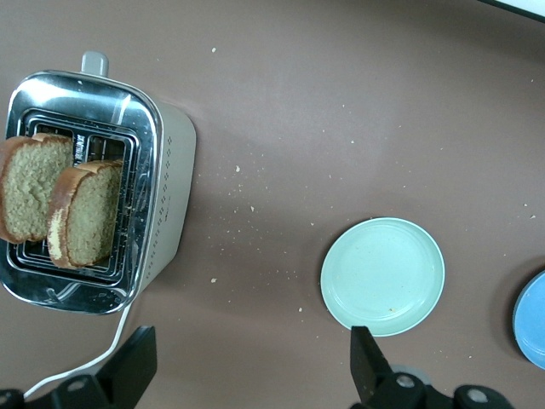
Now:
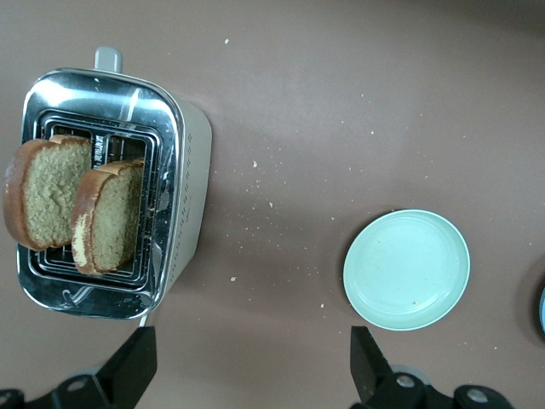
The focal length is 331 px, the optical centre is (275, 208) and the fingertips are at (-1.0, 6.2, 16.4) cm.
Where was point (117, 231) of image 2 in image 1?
[95, 227]
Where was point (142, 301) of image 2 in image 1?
[117, 296]
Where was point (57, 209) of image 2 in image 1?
[36, 204]
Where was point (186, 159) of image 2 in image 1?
[164, 161]
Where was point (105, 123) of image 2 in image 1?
[87, 124]
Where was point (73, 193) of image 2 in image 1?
[53, 189]
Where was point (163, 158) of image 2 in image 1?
[141, 159]
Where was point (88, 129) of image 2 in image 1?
[70, 128]
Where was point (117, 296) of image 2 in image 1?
[93, 291]
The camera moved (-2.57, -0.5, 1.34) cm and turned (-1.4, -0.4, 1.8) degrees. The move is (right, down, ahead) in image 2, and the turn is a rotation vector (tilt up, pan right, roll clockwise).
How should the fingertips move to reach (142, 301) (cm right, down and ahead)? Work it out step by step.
Same point in image 1: (117, 296)
Lens distortion: small
With the camera's turn undone = (117, 296) rotated by (1.4, 0.4, -1.8) degrees = (123, 292)
Parallax in x = 123 - 142 = -19 px
Pixels from centre = 123 - 275 = -152 px
Depth = (focal length × move right - pixels from centre × move ahead) / parallax = (331 × (-2.57) - (-152) × 1.34) / (-19) = (-850.67 - (-203.68)) / (-19) = -646.99 / (-19) = 34.1 cm
Right of the camera ≈ -13.8 cm
Down from the camera ≈ 9.7 cm
Offset = (right, down, depth) - fingertips = (-13.8, 9.7, 34.1) - (-1.0, 6.2, 16.4) = (-12.8, 3.5, 17.7) cm
Would the fingertips close on that exact spot? no
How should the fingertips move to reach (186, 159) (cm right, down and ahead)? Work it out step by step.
Same point in image 1: (164, 161)
Lens distortion: small
With the camera's turn undone = (164, 161) rotated by (1.4, 0.4, -1.8) degrees = (165, 156)
Parallax in x = 165 - 186 = -21 px
Pixels from centre = 165 - 275 = -110 px
Depth = (focal length × move right - pixels from centre × move ahead) / parallax = (331 × (-2.57) - (-110) × 1.34) / (-21) = (-850.67 - (-147.4)) / (-21) = -703.27 / (-21) = 33.5 cm
Right of the camera = (x - centre x) × depth / focal length = (186 - 275) × 33.5 / 331 = -9.0 cm
Down from the camera = (y - centre y) × depth / focal length = (159 - 208) × 33.5 / 331 = -5.0 cm
Offset = (right, down, depth) - fingertips = (-9.0, -5.0, 33.5) - (-1.0, 6.2, 16.4) = (-8.0, -11.2, 17.1) cm
Would the fingertips close on that exact spot? no
